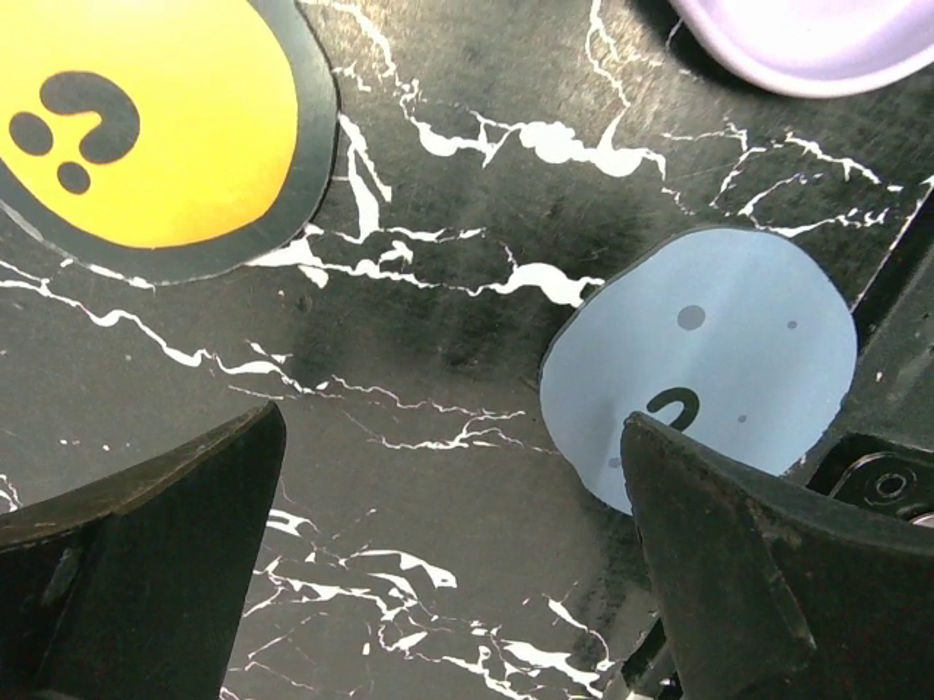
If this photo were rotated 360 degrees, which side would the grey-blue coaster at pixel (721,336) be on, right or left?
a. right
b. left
a
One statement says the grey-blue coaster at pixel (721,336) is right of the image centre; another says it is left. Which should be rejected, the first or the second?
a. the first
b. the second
b
